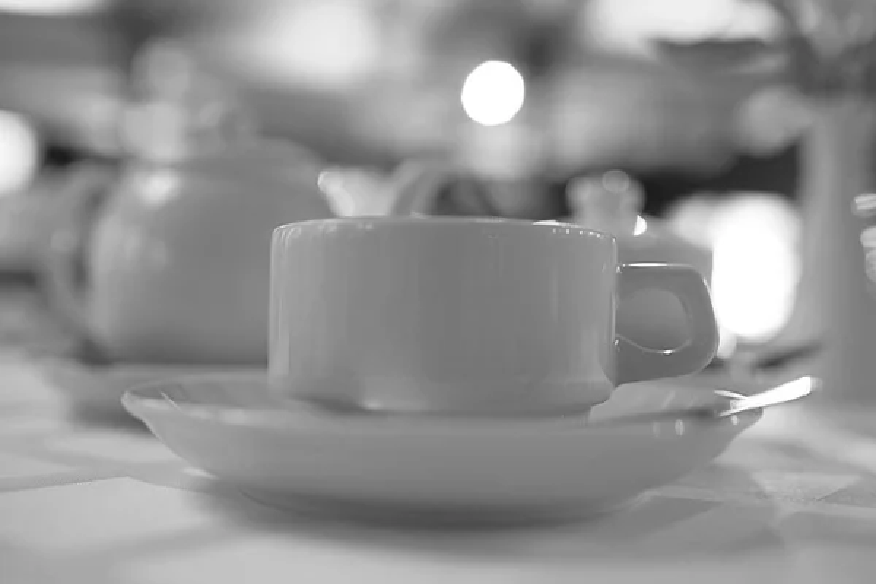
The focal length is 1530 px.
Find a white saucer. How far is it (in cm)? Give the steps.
Location: (429, 450)
Edge pixels: (123, 402), (723, 450)
Span in the image = √((723 − 123)² + (450 − 402)²) = 602 px
Physical span ≈ 13.0 cm
Depth = focal length × physical span ÷ span in the image = 1530 × 13.0 ÷ 602 = 33.0 cm
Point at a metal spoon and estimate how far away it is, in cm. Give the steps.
Location: (727, 405)
Edge pixels: (590, 425), (821, 384)
Span in the image = √((821 − 590)² + (425 − 384)²) = 235 px
Physical span ≈ 5.6 cm
Depth = focal length × physical span ÷ span in the image = 1530 × 5.6 ÷ 235 = 36.5 cm
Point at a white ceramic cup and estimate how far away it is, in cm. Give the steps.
Location: (466, 317)
Edge pixels: (273, 308), (716, 326)
Span in the image = √((716 − 273)² + (326 − 308)²) = 443 px
Physical span ≈ 10.9 cm
Depth = focal length × physical span ÷ span in the image = 1530 × 10.9 ÷ 443 = 37.6 cm
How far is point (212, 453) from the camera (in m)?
0.34
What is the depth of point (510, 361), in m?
0.37
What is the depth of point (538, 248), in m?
0.38
